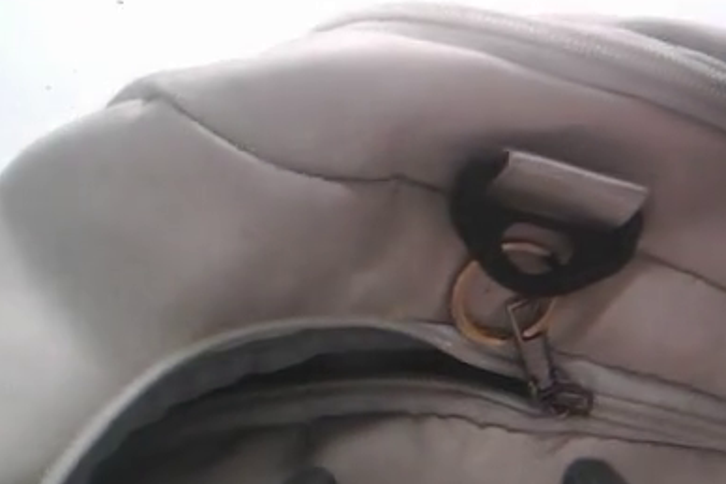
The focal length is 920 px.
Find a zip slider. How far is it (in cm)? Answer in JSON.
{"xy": [560, 397], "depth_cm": 23.6}
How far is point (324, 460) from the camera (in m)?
0.23
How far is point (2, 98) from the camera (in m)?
0.38
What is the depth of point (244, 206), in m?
0.18
